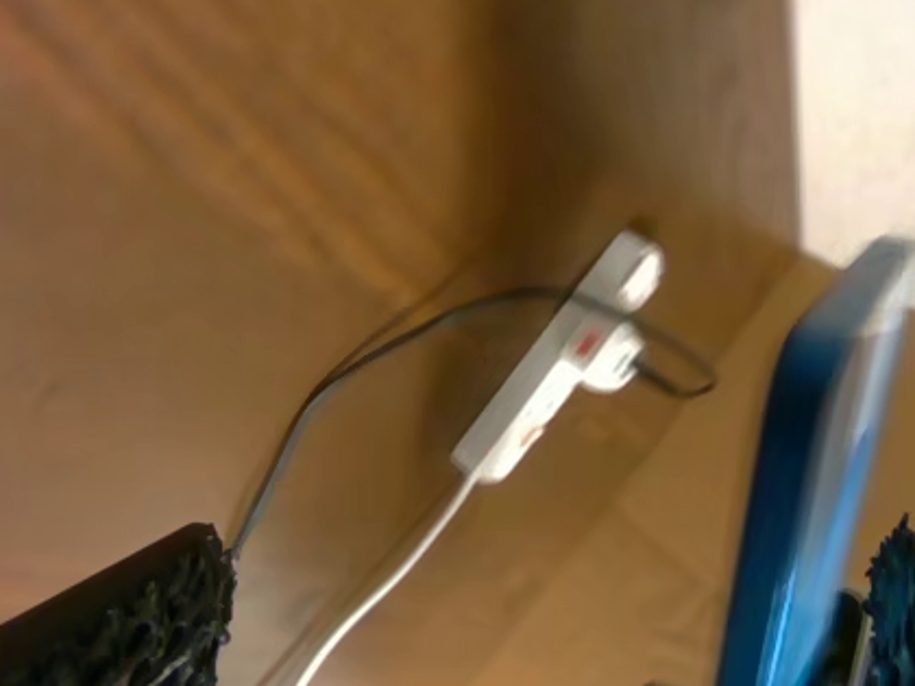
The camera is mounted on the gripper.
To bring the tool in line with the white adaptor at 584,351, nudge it right.
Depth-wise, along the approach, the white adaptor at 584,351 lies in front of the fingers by 0.346 metres.
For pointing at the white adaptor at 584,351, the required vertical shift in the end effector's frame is down.
